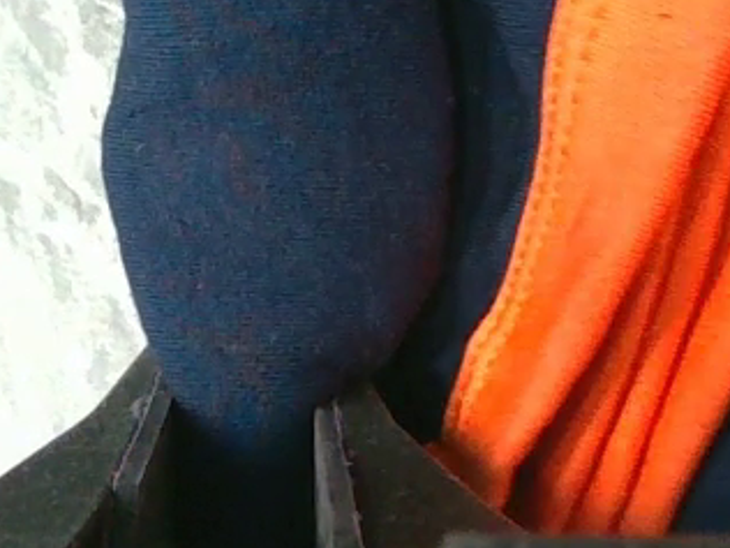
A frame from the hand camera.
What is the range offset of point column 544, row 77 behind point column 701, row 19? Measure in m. 0.020 m
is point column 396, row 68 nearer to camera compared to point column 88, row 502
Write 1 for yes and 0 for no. 0
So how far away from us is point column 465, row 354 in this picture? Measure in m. 0.120 m
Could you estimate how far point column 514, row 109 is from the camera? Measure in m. 0.112 m
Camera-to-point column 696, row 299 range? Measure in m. 0.099 m
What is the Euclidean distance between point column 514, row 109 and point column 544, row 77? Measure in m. 0.006 m
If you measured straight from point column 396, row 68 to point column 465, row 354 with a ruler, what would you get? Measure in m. 0.035 m
